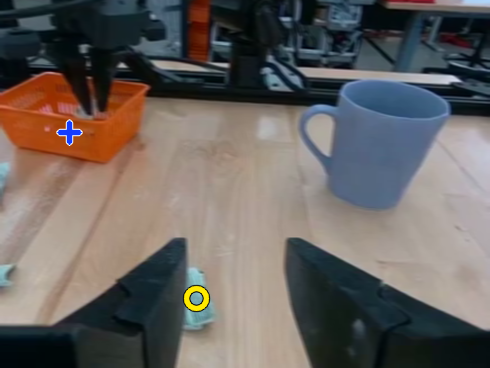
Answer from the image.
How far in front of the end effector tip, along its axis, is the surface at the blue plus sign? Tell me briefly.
Estimated 27.8 cm.

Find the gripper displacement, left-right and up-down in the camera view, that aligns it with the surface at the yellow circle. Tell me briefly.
Slide 1.3 cm to the left and 10.5 cm down.

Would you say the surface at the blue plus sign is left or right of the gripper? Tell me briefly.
The surface at the blue plus sign? left.

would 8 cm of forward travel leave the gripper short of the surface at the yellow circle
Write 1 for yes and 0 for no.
1

